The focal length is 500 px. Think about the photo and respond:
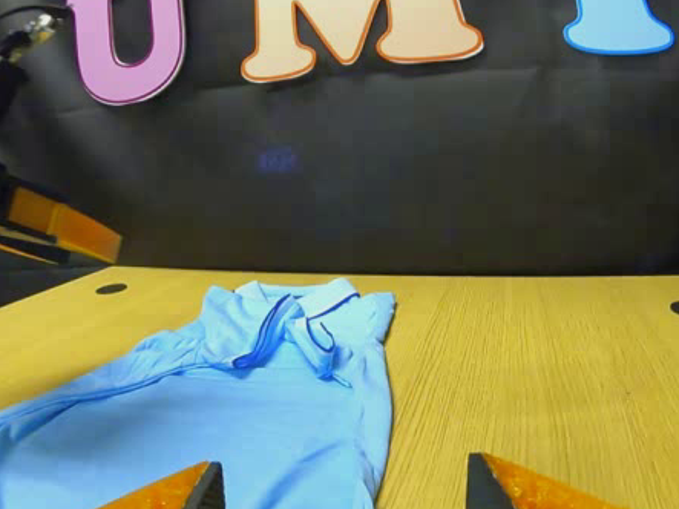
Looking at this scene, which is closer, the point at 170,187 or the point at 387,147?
the point at 387,147

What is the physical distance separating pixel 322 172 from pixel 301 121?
0.314ft

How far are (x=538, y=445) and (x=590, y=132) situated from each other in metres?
0.504

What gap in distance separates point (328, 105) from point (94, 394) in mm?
550

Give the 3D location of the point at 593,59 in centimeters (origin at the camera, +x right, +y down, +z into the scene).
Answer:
(35.5, -31.0, 56.6)

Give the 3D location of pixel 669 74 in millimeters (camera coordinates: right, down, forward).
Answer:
(466, -290, 532)

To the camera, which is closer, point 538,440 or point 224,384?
point 538,440

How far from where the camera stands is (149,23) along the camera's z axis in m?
0.716

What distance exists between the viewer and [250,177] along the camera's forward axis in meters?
0.776

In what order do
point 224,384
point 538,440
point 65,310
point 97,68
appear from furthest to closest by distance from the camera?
point 97,68 → point 65,310 → point 224,384 → point 538,440

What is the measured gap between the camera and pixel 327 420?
375mm

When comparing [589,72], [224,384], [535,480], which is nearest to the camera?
[535,480]

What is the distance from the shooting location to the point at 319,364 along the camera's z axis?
1.446 feet

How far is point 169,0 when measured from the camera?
2.265 feet

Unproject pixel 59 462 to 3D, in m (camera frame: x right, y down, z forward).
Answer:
(-0.223, 0.186, 0.307)

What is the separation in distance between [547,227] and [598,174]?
11.8 centimetres

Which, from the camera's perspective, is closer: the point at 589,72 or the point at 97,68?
the point at 589,72

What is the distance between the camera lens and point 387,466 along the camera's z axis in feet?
1.005

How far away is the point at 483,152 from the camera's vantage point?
2.168ft

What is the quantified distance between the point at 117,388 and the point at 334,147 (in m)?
0.494

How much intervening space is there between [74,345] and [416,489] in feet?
1.515

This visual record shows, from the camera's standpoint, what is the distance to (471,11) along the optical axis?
0.600 meters

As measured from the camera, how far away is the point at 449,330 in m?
0.528
